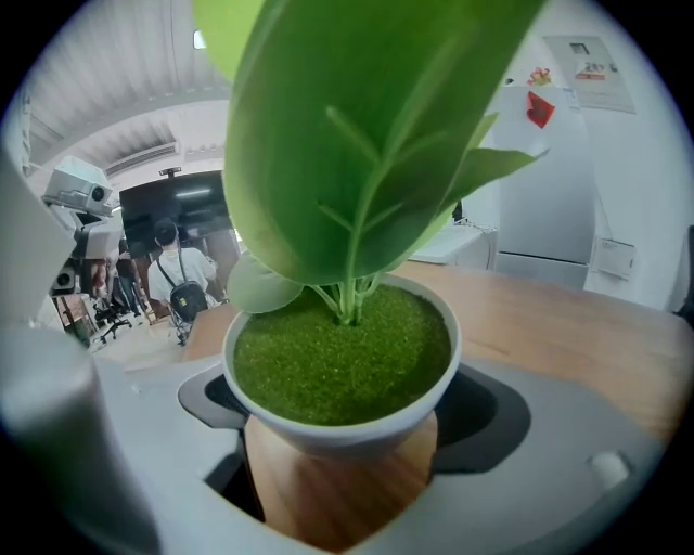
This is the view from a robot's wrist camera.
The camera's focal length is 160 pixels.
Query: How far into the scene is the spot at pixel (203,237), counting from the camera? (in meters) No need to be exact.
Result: I'd say 1.51 meters.
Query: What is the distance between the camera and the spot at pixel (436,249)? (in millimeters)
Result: 485 millimeters, roughly.
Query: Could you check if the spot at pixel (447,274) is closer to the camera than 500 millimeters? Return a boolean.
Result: True
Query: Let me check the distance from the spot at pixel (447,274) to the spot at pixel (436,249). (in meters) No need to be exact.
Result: Close to 0.17 meters.
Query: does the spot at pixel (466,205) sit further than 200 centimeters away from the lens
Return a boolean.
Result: False
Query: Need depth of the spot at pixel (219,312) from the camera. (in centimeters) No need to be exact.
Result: 30 centimeters.
